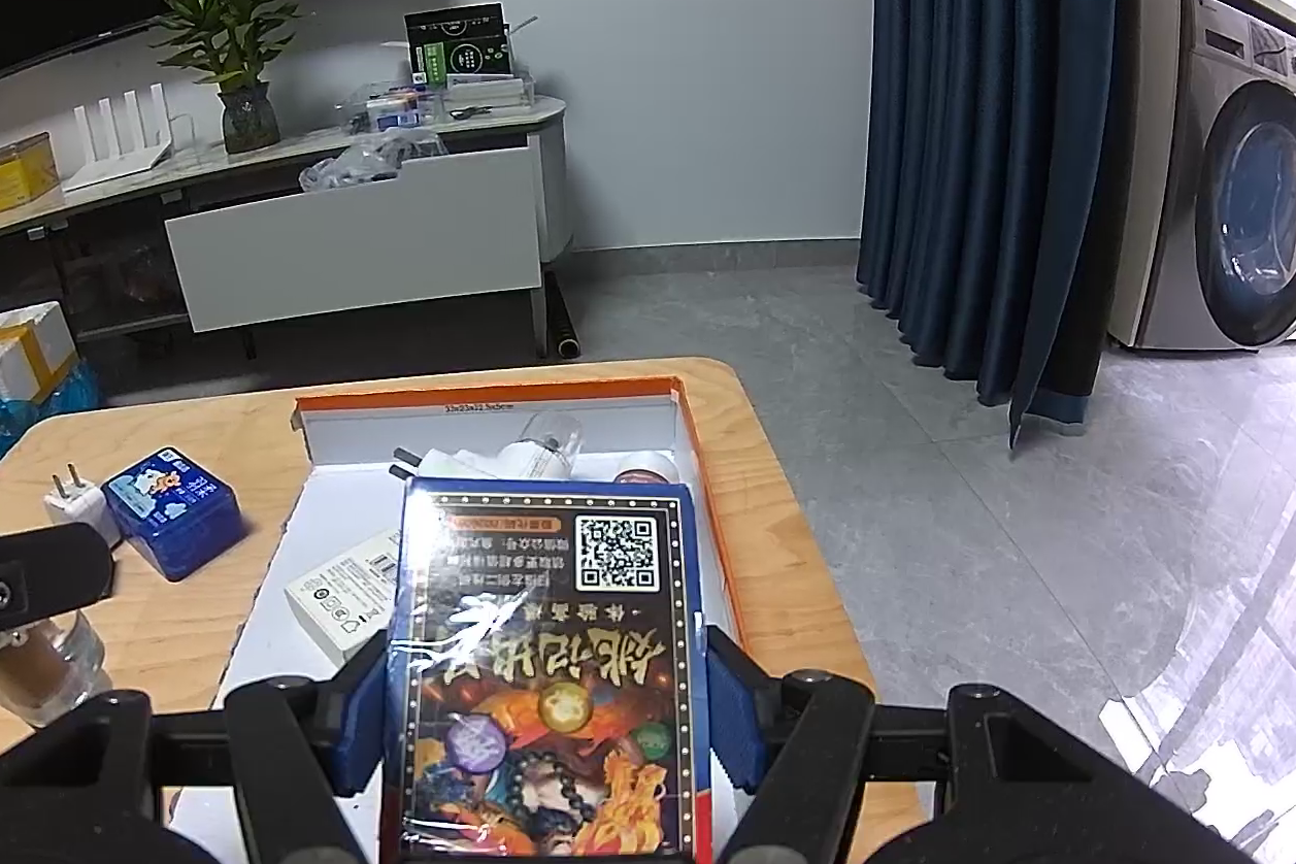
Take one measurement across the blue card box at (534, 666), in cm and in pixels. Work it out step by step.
Physical size ≈ 5.2 cm
Edge pixels: (388, 666), (705, 666)
Size in pixels = 705 − 388 = 317 px
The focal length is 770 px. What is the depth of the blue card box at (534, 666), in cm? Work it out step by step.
Distance from the camera = focal length × physical size / size in pixels = 770 × 5.2 / 317 = 12.6 cm
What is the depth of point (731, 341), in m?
1.448
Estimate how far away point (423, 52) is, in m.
1.332
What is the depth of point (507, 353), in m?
1.432
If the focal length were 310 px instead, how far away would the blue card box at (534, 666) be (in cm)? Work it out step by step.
Distance from the camera = focal length × physical size / size in pixels = 310 × 5.2 / 317 = 5.1 cm
